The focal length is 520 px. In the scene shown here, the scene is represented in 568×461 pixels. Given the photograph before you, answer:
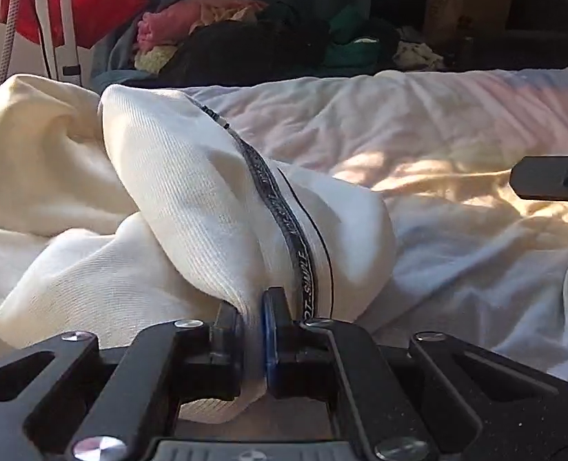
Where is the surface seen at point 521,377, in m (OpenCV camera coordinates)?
(0.042, 0.027, 0.082)

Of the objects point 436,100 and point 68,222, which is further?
point 436,100

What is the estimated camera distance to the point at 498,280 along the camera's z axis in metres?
0.367

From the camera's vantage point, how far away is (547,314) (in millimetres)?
332

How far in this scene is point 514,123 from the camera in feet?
2.148

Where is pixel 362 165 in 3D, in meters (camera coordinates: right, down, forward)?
(0.083, -0.068, 0.537)

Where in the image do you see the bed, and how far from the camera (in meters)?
(491,138), 0.610 meters

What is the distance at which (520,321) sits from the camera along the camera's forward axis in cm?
32.8

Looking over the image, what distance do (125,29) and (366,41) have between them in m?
0.704

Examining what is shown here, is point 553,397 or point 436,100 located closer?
point 553,397

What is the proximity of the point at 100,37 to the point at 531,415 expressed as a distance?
1.434m

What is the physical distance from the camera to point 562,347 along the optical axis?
30.2 cm

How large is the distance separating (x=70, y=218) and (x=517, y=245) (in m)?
0.354

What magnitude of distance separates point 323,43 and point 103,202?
108.1 centimetres

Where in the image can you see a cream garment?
(180,207)

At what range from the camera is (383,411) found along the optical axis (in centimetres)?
7.4

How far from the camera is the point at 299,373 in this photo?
104 millimetres

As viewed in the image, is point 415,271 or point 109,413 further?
point 415,271

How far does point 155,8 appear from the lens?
55.88 inches

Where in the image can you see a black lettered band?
[284,221]
